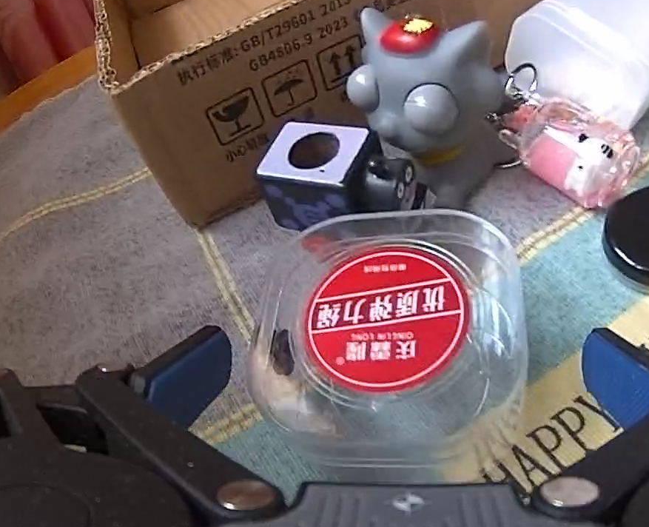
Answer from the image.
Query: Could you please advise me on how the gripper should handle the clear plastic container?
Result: Grip it gently by its opposite sides, using only light force so that the thin plastic doesn't bend or crack.
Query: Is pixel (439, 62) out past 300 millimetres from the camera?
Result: no
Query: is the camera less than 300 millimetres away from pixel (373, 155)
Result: yes
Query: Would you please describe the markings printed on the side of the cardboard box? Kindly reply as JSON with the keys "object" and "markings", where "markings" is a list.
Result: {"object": "cardboard box", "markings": ["wine glass symbol", "umbrella symbol", "upward arrows symbol", "printed text"]}
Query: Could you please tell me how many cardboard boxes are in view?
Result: There is one cardboard box in view.
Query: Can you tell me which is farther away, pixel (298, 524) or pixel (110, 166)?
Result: pixel (110, 166)
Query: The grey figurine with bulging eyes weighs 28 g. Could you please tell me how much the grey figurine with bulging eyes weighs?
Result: The grey figurine weighs 28 g.
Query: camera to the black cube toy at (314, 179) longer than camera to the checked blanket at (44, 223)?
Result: no
